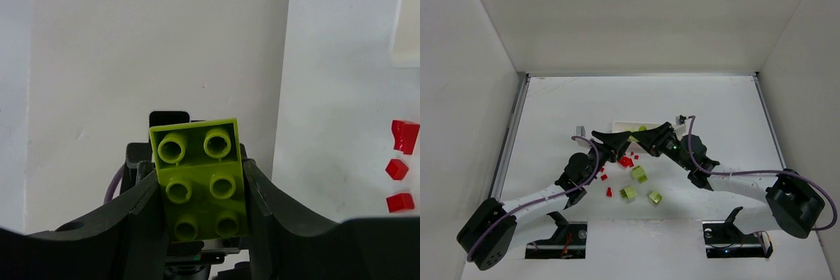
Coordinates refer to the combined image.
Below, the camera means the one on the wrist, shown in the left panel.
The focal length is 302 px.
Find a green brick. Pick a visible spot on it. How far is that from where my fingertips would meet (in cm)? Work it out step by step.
Where the fingertips would meet: pixel (209, 166), depth ≈ 14.9 cm
Green brick: pixel (199, 179), depth ≈ 11.2 cm
Ahead = object depth - fingertip depth = 11.2 - 14.9 = -3.7 cm
Right of the fingertips ≈ -0.2 cm
Down from the fingertips ≈ 0.0 cm
Distance = √(ahead² + right² + down²) = √((-3.7)² + (-0.2)² + 0.0²) = 3.7 cm
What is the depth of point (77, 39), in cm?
64.4
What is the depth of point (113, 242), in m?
0.06
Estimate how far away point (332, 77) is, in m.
0.45
